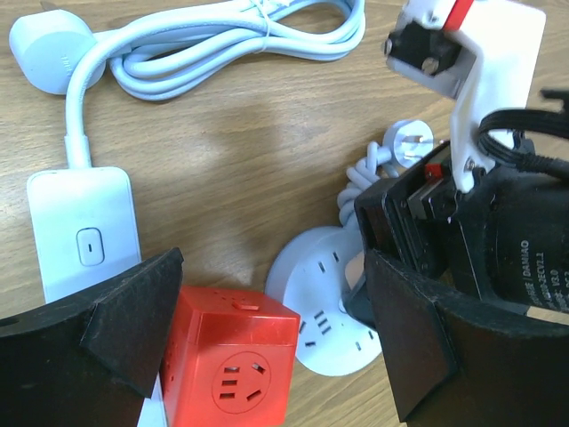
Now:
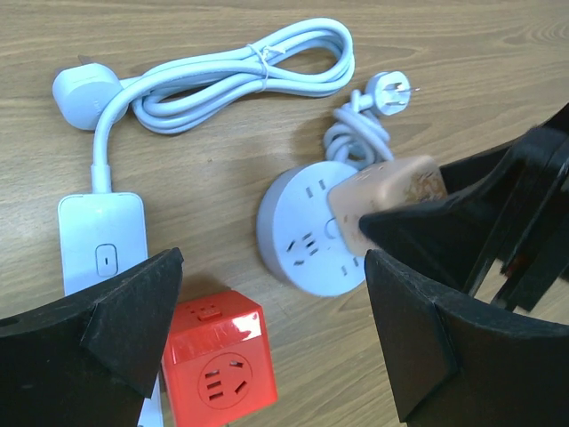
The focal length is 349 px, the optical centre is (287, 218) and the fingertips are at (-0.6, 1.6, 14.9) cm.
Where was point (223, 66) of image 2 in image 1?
[217, 18]
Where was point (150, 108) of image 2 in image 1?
[131, 67]
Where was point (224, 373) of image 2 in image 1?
[244, 373]
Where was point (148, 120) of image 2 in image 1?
[130, 83]
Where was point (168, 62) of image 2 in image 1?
[152, 14]
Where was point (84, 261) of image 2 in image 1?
[64, 249]
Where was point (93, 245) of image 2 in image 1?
[74, 230]
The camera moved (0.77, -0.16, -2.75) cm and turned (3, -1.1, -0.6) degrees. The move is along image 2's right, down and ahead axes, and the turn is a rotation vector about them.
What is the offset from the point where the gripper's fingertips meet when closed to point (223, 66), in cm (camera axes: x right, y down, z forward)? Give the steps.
In image 1: (217, 18)
Lens distortion: small
With the camera's turn undone = (217, 18) rotated by (-3, 1.1, 0.6) degrees = (228, 42)
Parallax in y = 42 - 66 = -24 px
Pixels from centre = 42 - 218 = -176 px
Depth = (focal length × move down - pixels from centre × move ahead) / parallax = (349 × (-0.16) - (-176) × (-2.75)) / (-24) = (-55.84 - 484) / (-24) = -539.84 / (-24) = 22.5 cm
Right of the camera = (x - centre x) × depth / focal length = (223 - 287) × 22.5 / 349 = -4.1 cm
Down from the camera = (y - centre y) × depth / focal length = (66 - 218) × 22.5 / 349 = -9.8 cm
From the fingertips = (right, down, depth) - fingertips = (-4.1, -9.8, 22.5) - (-0.6, 1.6, 14.9) = (-3.5, -11.4, 7.6) cm
Would closing now pinch that exact spot? no
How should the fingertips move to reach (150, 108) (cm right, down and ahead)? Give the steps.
In image 1: (131, 67)
Lens distortion: small
With the camera's turn undone = (131, 67) rotated by (-3, 1.1, 0.6) degrees = (144, 88)
Parallax in y = 88 - 108 = -20 px
Pixels from centre = 88 - 218 = -130 px
Depth = (focal length × move down - pixels from centre × move ahead) / parallax = (349 × (-0.16) - (-130) × (-2.75)) / (-20) = (-55.84 - 357.5) / (-20) = -413.34 / (-20) = 20.7 cm
Right of the camera = (x - centre x) × depth / focal length = (150 - 287) × 20.7 / 349 = -8.1 cm
Down from the camera = (y - centre y) × depth / focal length = (108 - 218) × 20.7 / 349 = -6.5 cm
From the fingertips = (right, down, depth) - fingertips = (-8.1, -6.5, 20.7) - (-0.6, 1.6, 14.9) = (-7.5, -8.1, 5.8) cm
Would closing now pinch that exact spot? no
